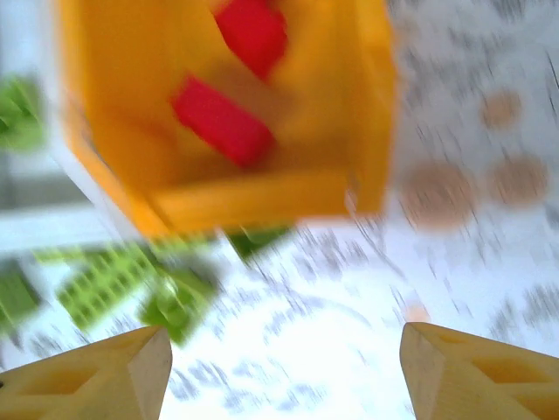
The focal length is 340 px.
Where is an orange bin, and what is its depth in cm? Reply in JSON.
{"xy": [263, 201], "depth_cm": 15.7}
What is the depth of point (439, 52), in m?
0.183
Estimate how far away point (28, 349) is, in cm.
22.4
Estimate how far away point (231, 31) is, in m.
0.166
